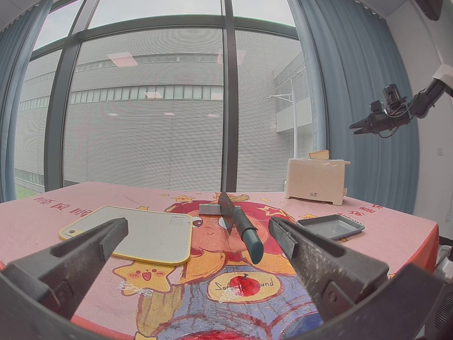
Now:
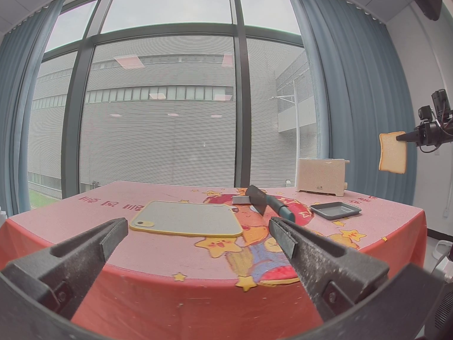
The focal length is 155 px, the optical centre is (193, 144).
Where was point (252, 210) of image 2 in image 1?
[219, 224]
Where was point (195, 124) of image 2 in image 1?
[179, 122]
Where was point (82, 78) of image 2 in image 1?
[66, 77]
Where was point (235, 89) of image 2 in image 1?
[224, 87]
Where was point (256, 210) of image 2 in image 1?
[224, 225]
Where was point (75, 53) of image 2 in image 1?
[60, 51]
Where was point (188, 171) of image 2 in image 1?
[171, 172]
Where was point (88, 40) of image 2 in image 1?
[73, 36]
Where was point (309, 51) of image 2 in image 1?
[304, 45]
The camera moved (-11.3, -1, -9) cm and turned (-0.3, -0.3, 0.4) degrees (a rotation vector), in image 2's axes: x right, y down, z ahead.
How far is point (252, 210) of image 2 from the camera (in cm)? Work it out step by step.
Match in image 1: (219, 224)
Lens distortion: too large to triangulate
Depth by eye ≈ 43.5 cm
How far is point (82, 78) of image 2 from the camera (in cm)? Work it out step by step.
Match in image 1: (66, 77)
Lens distortion: too large to triangulate
Depth by eye ≈ 120.9 cm
